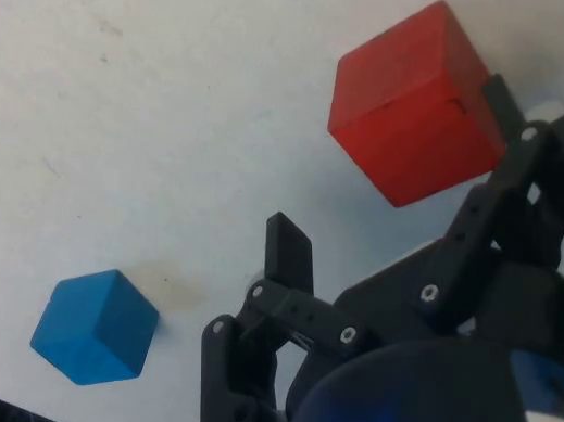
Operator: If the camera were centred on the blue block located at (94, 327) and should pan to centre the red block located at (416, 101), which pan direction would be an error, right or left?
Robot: left
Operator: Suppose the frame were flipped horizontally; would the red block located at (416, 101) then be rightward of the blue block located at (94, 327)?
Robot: no
